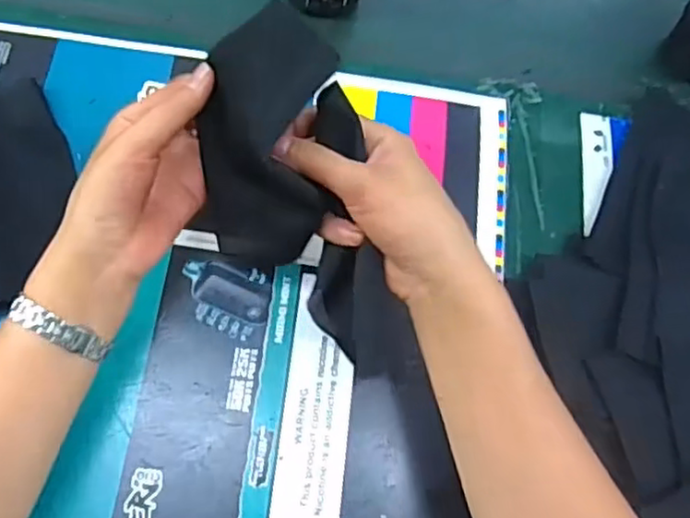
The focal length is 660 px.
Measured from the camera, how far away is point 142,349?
0.429 m

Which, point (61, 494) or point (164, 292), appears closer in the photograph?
point (61, 494)

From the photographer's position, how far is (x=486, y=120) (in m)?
0.506

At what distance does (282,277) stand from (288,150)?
0.398ft

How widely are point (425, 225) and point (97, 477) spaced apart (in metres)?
0.248

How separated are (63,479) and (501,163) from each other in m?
0.365

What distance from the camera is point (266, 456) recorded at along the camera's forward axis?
418 millimetres

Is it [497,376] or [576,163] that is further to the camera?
[576,163]

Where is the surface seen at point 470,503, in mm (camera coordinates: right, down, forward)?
(66, 131, 385)

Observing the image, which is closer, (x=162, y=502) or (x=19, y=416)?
(x=19, y=416)

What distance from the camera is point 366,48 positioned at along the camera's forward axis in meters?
0.544

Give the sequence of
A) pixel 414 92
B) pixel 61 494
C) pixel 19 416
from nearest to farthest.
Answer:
1. pixel 19 416
2. pixel 61 494
3. pixel 414 92

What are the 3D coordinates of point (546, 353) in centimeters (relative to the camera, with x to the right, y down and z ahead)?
(12.2, 5.6, 43.3)

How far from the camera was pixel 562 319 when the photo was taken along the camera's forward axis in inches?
17.28

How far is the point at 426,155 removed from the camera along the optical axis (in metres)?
0.493

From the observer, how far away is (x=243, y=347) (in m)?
0.436

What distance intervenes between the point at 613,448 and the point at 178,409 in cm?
26.1

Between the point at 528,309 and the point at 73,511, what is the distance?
305mm

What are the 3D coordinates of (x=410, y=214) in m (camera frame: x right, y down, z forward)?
(0.033, -0.024, 0.350)

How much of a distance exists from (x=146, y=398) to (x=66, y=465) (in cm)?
6.0

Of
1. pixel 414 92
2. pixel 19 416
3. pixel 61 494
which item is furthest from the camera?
pixel 414 92

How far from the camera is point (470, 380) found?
362 mm

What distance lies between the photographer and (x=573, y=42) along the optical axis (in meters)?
0.549
